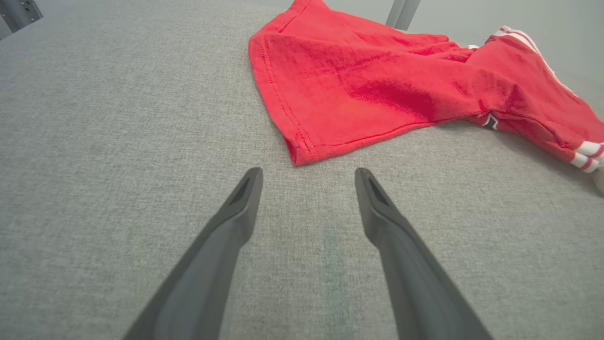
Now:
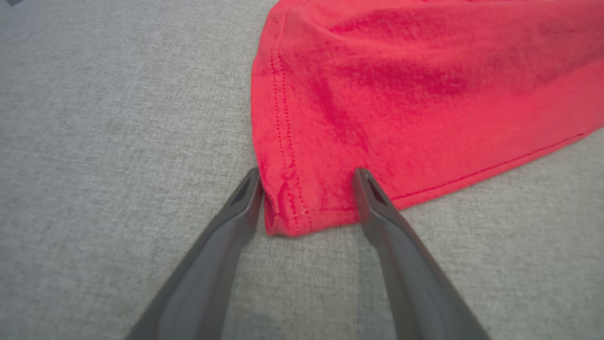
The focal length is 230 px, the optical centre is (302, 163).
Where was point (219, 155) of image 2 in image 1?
[178, 167]
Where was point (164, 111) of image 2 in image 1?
[136, 136]
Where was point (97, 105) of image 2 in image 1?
[82, 133]
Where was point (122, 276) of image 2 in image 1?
[105, 254]
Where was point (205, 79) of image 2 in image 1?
[169, 111]
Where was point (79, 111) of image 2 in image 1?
[67, 138]
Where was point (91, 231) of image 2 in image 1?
[81, 224]
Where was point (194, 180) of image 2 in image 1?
[159, 185]
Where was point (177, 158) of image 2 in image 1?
[147, 171]
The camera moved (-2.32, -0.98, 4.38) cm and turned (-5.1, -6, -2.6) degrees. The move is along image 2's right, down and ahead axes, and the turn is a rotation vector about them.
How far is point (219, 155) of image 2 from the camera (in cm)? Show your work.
In image 1: (178, 167)
Lens distortion: small
Corrected for the turn = (178, 167) rotated by (5.1, 6, 2.6) degrees = (208, 142)
Parallax in y = 142 - 155 = -13 px
Pixels from centre = 142 - 163 = -21 px
Depth = (focal length * move down - pixels from centre * move ahead) / parallax = (230 * (-0.98) - (-21) * 4.38) / (-13) = (-225.4 - (-91.98)) / (-13) = -133.42 / (-13) = 10.3 cm
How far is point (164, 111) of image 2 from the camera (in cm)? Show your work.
In image 1: (136, 136)
Lens distortion: small
Corrected for the turn = (136, 136) rotated by (5.1, 6, 2.6) degrees = (170, 111)
Parallax in x = 170 - 164 = 6 px, too small to triangulate
Depth by eye ≈ 11.2 cm
